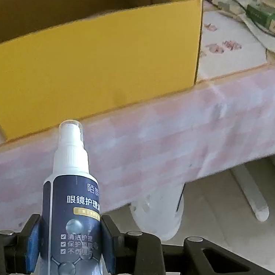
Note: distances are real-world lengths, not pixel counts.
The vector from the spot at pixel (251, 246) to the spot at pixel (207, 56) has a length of 83.7 cm.
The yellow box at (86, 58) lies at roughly 25.0 cm from the camera.
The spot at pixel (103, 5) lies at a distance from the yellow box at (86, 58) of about 22.2 cm.
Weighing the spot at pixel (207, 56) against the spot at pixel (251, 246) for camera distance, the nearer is the spot at pixel (207, 56).
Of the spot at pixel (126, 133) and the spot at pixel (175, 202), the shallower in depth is the spot at pixel (126, 133).
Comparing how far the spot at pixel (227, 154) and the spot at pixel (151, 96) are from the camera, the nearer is the spot at pixel (151, 96).
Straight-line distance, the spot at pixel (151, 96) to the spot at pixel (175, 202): 50.0 cm.
